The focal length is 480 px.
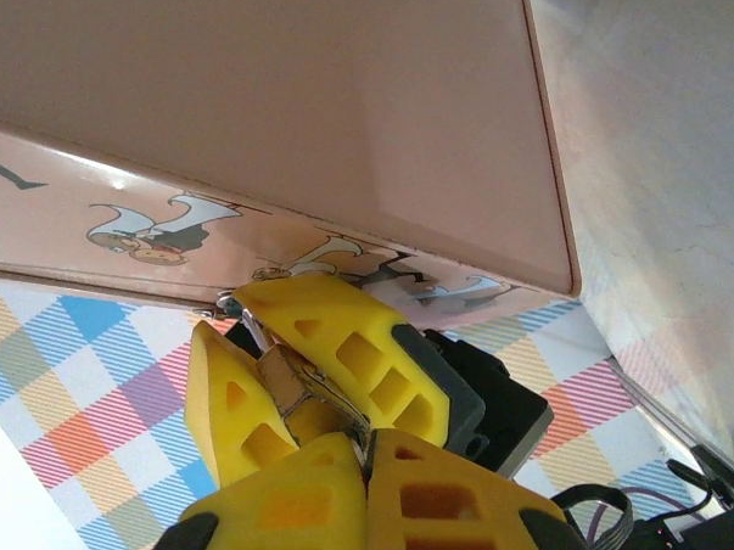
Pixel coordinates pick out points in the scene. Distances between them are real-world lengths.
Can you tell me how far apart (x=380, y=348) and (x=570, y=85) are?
9.01 inches

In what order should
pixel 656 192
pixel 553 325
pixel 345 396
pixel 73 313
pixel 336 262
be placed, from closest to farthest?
pixel 345 396
pixel 336 262
pixel 656 192
pixel 553 325
pixel 73 313

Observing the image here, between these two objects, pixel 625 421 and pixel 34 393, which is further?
pixel 34 393

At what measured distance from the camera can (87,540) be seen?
85.2 cm

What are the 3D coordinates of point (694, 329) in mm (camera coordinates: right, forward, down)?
(212, 311, 35)

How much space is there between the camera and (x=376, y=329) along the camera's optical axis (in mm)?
113

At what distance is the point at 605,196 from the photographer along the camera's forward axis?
320 millimetres

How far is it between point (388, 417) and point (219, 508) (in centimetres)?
5.5

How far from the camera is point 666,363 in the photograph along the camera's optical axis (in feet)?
1.36

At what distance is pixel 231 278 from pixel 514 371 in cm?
64.9

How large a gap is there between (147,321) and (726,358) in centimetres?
74.4

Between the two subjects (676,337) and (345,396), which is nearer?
(345,396)

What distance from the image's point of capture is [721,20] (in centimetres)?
14.7

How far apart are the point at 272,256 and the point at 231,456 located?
0.158 ft

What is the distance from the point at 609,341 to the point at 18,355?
3.036 feet

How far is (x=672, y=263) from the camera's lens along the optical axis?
28.2 cm

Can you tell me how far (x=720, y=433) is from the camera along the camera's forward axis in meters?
0.39

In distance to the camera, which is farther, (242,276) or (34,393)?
(34,393)

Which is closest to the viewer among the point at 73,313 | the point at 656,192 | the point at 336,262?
the point at 336,262

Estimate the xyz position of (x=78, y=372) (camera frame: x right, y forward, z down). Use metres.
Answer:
(-0.491, 0.796, 0.167)

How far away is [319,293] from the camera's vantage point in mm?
113

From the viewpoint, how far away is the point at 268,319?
10.4 centimetres

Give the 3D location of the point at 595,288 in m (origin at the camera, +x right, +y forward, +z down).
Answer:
(0.238, 0.499, 0.015)
